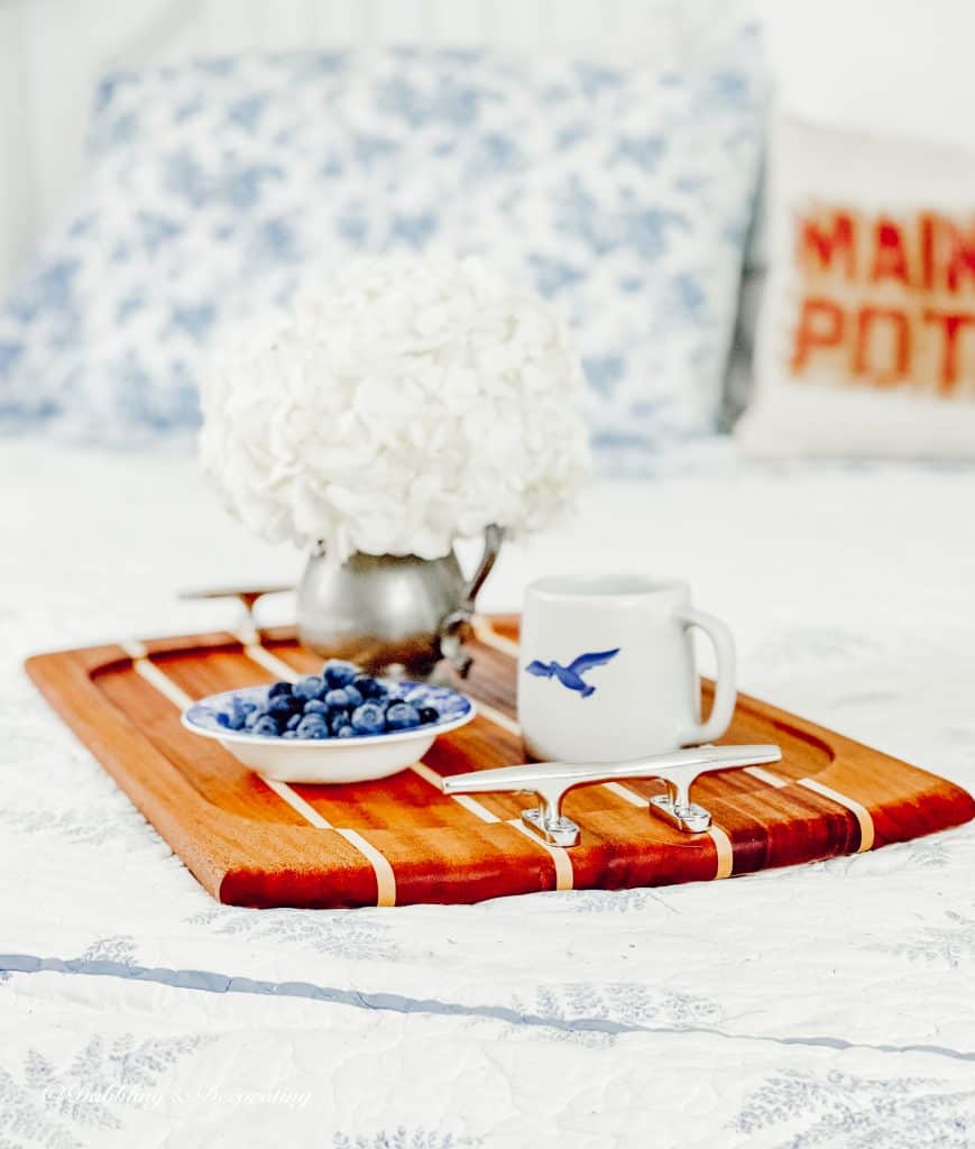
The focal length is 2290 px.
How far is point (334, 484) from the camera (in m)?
1.27
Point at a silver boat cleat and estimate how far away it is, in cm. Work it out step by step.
Position in the image: (610, 772)
Edges: (444, 793), (780, 759)
Size in pixels = √((780 − 444)² + (793 − 759)²) = 338 px
Physical size ≈ 15.6 cm
Distance from the camera = focal length × physical size ÷ size in pixels = 2290 × 15.6 ÷ 338 = 105.7 cm
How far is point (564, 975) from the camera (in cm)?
94.6
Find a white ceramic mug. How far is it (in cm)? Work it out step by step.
Position in the image: (617, 669)
Edges: (521, 662), (734, 678)
Size in pixels = √((734 − 521)² + (678 − 662)²) = 214 px
Physical size ≈ 10.8 cm
Distance from the camera = focal length × physical size ÷ size in pixels = 2290 × 10.8 ÷ 214 = 115.6 cm
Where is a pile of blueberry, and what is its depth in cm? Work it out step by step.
Position in the image: (334, 706)
Edges: (217, 715), (447, 691)
Size in pixels = √((447 − 217)² + (715 − 691)²) = 231 px
Physical size ≈ 11.6 cm
Distance from the camera = focal length × physical size ÷ size in pixels = 2290 × 11.6 ÷ 231 = 115.0 cm
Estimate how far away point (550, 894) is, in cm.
102.8
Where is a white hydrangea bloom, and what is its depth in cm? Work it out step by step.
Position in the image: (397, 413)
Edges: (201, 433), (580, 388)
Size in pixels = √((580 − 201)² + (433 − 388)²) = 382 px
Physical size ≈ 21.5 cm
Distance from the camera = focal length × physical size ÷ size in pixels = 2290 × 21.5 ÷ 382 = 128.9 cm
